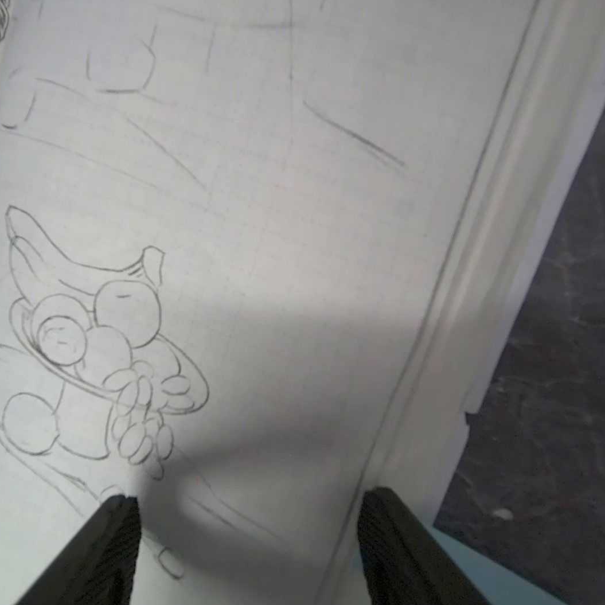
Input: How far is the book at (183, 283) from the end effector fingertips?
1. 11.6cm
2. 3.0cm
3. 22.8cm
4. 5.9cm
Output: 4. 5.9cm
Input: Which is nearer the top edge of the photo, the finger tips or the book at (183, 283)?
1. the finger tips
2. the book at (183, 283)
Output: 2. the book at (183, 283)
